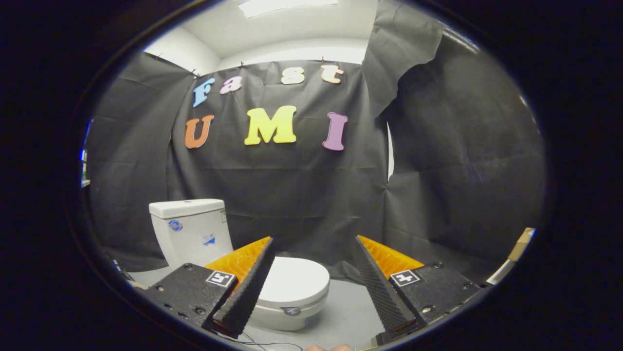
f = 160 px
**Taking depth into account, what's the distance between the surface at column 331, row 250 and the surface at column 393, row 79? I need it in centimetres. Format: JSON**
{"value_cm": 139.9}

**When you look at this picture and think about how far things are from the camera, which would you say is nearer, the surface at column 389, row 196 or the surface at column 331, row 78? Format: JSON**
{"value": "surface at column 389, row 196"}

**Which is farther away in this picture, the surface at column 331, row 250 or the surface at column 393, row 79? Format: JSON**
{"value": "surface at column 331, row 250"}

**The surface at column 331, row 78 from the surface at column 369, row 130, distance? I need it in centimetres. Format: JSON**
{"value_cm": 63.4}

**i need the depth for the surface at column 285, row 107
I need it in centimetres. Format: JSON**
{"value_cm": 103.3}

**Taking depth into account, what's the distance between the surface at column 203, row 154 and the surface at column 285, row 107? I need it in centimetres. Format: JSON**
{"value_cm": 78.9}

